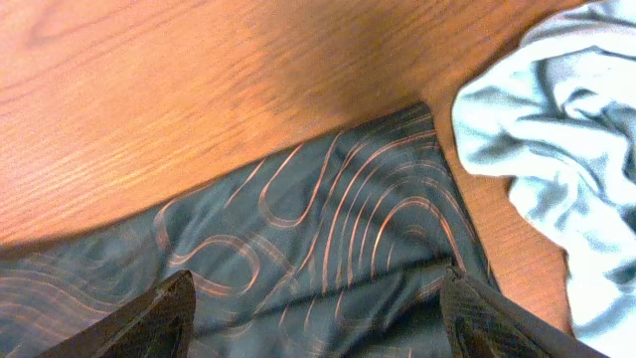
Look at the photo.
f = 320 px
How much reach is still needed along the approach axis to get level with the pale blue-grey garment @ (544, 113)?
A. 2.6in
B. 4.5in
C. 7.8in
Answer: B.
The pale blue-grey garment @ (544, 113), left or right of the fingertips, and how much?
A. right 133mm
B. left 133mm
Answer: A.
